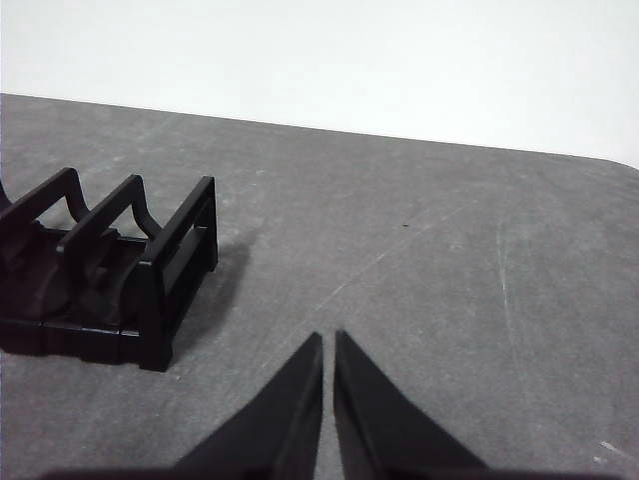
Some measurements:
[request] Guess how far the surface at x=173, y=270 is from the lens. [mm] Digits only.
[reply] 287
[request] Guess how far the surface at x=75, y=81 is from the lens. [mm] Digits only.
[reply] 706
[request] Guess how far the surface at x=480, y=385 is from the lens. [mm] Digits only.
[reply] 287
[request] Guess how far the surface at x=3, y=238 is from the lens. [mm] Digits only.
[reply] 259
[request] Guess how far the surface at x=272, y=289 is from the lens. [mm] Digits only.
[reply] 352
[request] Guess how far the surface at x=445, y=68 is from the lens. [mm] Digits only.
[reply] 666
